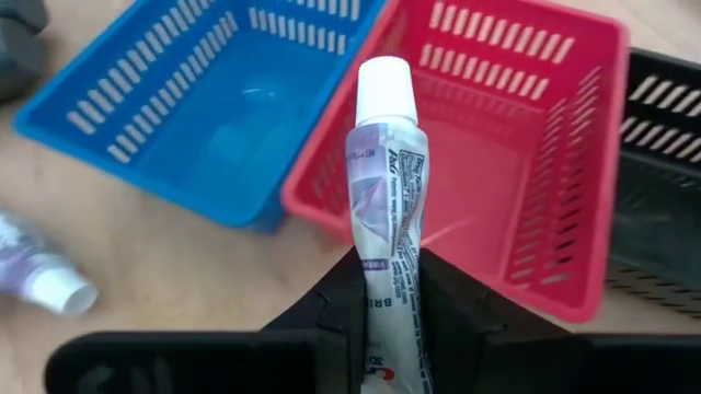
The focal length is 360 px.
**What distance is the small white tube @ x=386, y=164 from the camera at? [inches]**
3.3 in

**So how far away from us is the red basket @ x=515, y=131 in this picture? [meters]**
0.212 m

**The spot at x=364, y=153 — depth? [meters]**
0.087 m

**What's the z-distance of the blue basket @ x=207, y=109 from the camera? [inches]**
8.5 in

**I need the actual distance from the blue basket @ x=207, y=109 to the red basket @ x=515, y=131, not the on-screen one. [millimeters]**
187 mm

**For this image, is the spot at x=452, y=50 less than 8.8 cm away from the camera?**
no

